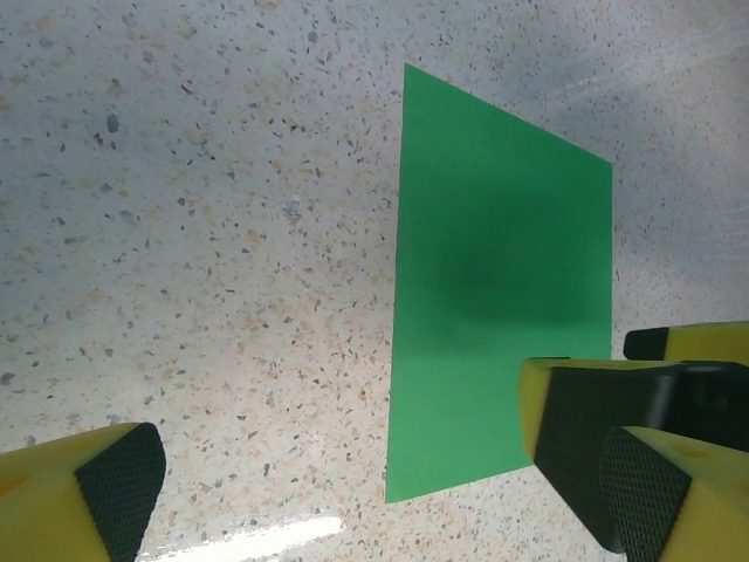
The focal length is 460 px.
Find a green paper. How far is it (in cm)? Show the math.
Position in the image: (503, 264)
Edges: (495, 474), (511, 116)
Size in pixels = sqrt((511 - 495)**2 + (474 - 116)**2) = 358 px
Physical size ~ 19.5 cm
Distance from the camera = focal length * physical size / size in pixels = 460 * 19.5 / 358 = 25.1 cm
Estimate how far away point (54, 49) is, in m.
0.129
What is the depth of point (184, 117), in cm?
15.0
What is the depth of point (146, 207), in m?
0.142
